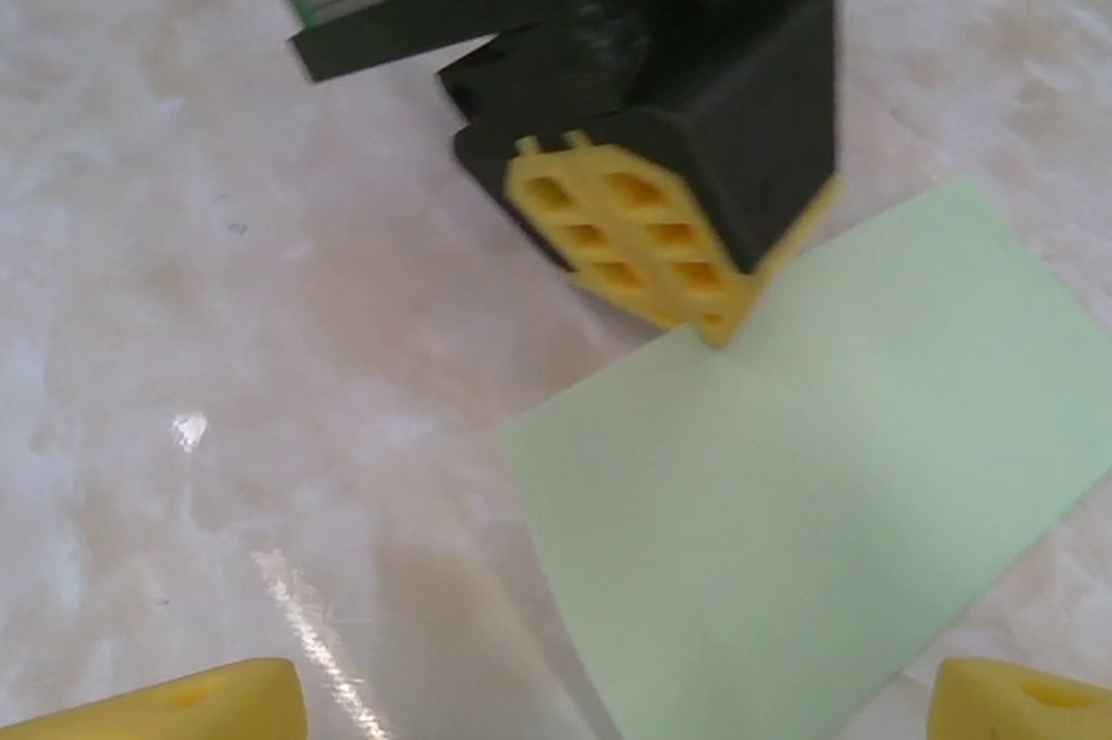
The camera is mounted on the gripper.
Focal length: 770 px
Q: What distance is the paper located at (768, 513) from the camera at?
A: 19.0 cm
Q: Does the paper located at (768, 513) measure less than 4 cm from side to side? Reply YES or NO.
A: NO
